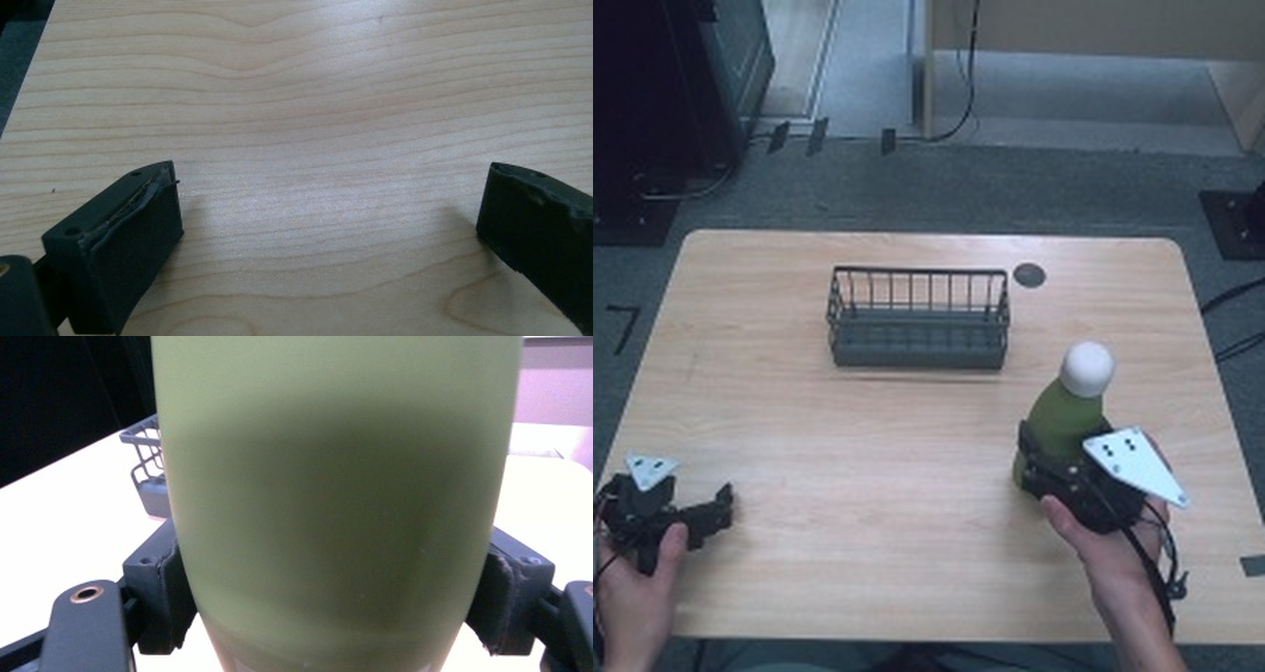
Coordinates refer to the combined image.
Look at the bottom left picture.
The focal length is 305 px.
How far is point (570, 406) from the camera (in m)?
1.349
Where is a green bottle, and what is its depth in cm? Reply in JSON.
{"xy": [336, 497], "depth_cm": 4.7}
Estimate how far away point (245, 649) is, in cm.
6.7
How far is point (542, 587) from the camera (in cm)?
6.7
